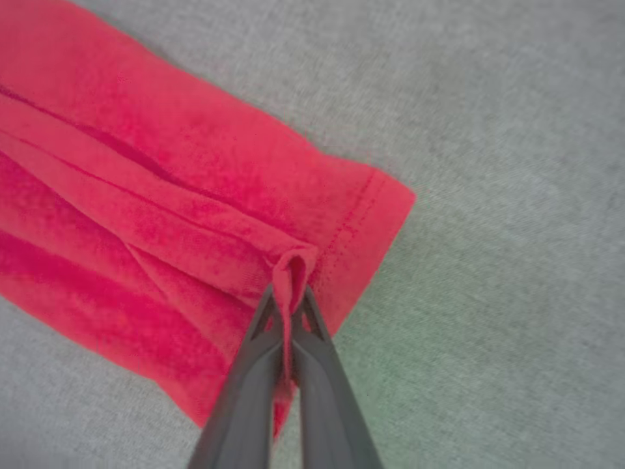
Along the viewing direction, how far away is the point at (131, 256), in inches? Approx. 4.8 in
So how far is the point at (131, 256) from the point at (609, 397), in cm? Approx. 19.9 cm
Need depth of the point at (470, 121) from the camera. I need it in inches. Approx. 5.2 in
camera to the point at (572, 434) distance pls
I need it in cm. Approx. 13.4 cm
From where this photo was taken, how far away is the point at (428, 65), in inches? Approx. 5.2 in
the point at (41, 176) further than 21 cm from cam No
